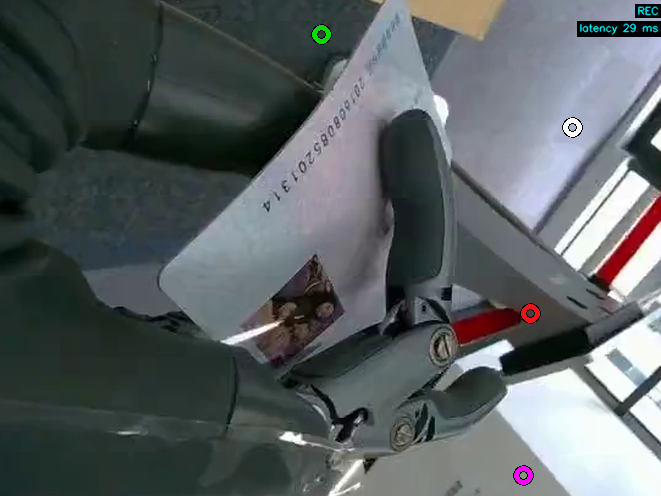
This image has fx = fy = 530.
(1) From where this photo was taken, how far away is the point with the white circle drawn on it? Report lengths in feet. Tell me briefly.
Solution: Approximately 8.8 feet.
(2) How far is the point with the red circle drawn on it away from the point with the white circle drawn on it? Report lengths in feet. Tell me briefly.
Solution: They're about 6.4 feet apart.
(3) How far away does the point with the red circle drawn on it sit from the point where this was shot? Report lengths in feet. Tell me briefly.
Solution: 3.6 feet, roughly.
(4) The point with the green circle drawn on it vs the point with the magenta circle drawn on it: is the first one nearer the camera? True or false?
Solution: True.
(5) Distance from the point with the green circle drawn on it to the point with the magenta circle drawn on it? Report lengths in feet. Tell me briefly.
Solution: Approximately 7.9 feet.
